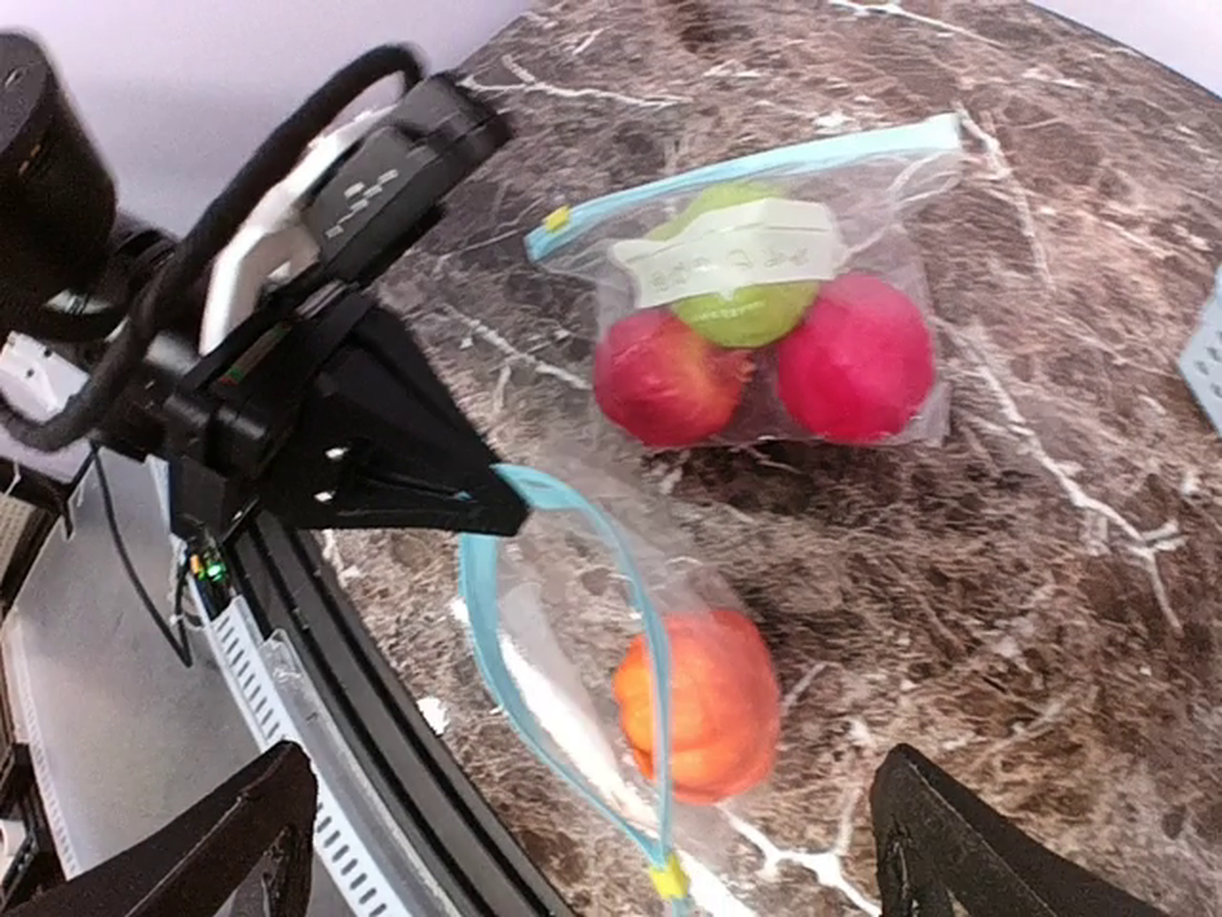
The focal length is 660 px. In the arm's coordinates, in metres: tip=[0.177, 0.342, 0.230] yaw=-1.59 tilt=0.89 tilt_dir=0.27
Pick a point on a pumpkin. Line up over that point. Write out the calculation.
Pumpkin: pixel (722, 682)
Going straight down, the gripper lands at: (729, 745)
Gap right in the picture ≈ -0.001 m
Gap up in the picture ≈ 0.023 m
Picture right, in the arm's axes = (cos(yaw), sin(yaw)) = (cos(-1.59), sin(-1.59)) = (-0.019, -1.000)
Picture up, in the arm's axes = (-sin(yaw), cos(yaw)) = (1.000, -0.019)
Move = gap right · picture right + gap up · picture up = -0.001 · (-0.019, -1.000) + 0.023 · (1.000, -0.019) = (0.023, 0.001) m
Goal = tip + move = (0.177, 0.342) + (0.023, 0.001) = (0.200, 0.343) m
Distance to move = √(0.023² + 0.001²) = 0.023 m
Already lined up (within 0.02 m)? 0.023 ≥ 0.02, so no
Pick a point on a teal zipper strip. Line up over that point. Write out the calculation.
Teal zipper strip: pixel (936, 134)
Going straight down, the gripper lands at: (729, 745)
Gap right in the picture ≈ 0.123 m
Gap up in the picture ≈ 0.237 m
Picture right, in the arm's axes = (cos(yaw), sin(yaw)) = (cos(-1.59), sin(-1.59)) = (-0.019, -1.000)
Picture up, in the arm's axes = (-sin(yaw), cos(yaw)) = (1.000, -0.019)
Move = gap right · picture right + gap up · picture up = 0.123 · (-0.019, -1.000) + 0.237 · (1.000, -0.019) = (0.235, -0.128) m
Goal = tip + move = (0.177, 0.342) + (0.235, -0.128) = (0.412, 0.214) m
Distance to move = √(0.235² + (-0.128)²) = 0.268 m
Already lined up (within 0.02 m)? 0.268 ≥ 0.02, so no
